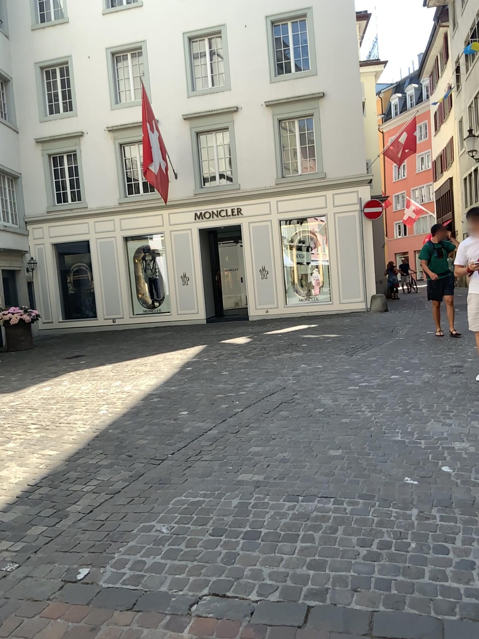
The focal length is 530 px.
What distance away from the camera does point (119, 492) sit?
3.46 metres

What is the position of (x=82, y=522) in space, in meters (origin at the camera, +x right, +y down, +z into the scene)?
(-0.91, 1.18, 3.08)

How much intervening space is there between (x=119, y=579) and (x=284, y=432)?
2.20 meters

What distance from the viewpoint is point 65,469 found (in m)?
3.98

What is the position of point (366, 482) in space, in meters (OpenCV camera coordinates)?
(0.77, 0.99, 3.23)

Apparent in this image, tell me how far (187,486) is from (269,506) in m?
0.66

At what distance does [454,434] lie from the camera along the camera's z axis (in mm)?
3895

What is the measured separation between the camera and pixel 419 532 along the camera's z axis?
2.61 meters

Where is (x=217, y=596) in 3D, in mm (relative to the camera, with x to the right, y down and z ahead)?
(-98, 1171, 2240)

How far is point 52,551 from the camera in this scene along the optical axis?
2.78m

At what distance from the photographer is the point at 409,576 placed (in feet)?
7.38

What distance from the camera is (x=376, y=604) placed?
2090 mm

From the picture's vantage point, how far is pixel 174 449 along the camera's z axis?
168 inches

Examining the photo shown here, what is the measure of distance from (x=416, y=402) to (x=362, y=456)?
1383 millimetres

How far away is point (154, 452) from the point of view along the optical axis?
423 centimetres
